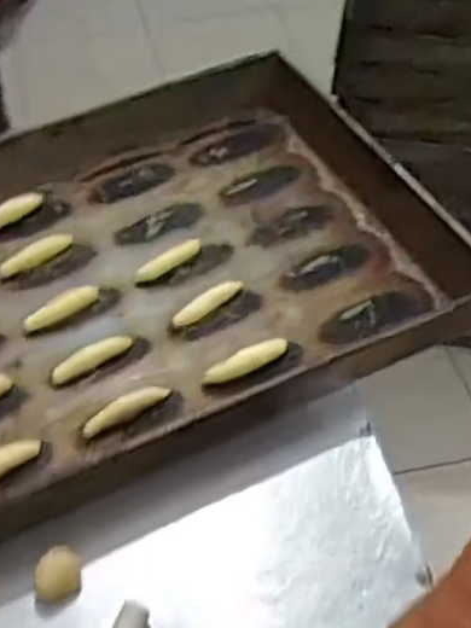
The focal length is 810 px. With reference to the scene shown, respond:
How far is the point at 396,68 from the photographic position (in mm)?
1211

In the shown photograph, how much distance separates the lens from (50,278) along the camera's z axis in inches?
28.59

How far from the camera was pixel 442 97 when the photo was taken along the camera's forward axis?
1.251m

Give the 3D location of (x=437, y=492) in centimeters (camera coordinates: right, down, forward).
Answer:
(36.8, 32.9, 151.5)

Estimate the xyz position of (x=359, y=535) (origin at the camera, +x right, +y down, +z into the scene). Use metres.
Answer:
(0.089, 0.161, 0.588)

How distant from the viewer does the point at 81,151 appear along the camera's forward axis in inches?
31.35

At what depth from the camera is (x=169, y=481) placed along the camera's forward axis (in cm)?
60.7

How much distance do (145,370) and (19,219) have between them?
0.689ft

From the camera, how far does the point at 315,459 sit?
2.031ft

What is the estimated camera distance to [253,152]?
2.706ft

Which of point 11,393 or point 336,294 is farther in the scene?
point 336,294

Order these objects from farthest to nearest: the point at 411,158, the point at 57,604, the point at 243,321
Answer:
the point at 411,158
the point at 243,321
the point at 57,604

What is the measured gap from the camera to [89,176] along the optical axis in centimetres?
79.4

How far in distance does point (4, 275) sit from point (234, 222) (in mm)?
220

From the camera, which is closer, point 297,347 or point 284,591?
point 284,591

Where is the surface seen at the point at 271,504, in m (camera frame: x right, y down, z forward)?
(0.025, 0.140, 0.590)

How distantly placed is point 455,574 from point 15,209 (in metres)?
0.508

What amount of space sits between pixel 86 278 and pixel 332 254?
0.223 meters

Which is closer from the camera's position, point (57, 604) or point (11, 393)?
point (57, 604)

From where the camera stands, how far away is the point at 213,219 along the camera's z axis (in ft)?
2.535

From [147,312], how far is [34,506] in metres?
0.203

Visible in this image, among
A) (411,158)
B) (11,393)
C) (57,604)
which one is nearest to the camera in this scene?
(57,604)

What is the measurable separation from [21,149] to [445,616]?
0.561m
